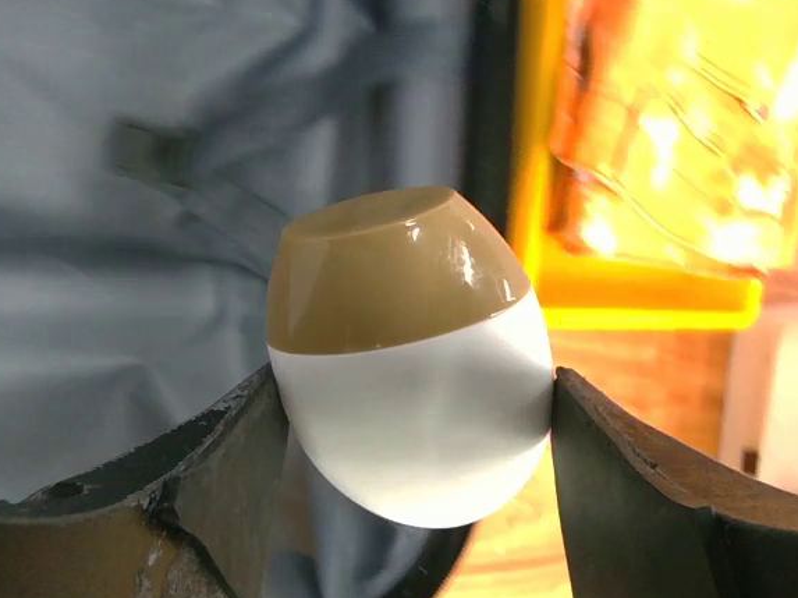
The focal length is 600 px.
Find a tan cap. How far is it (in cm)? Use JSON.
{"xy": [397, 268], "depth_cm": 11.0}
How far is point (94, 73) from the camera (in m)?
0.248
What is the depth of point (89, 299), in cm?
25.1
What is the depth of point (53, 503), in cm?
6.7
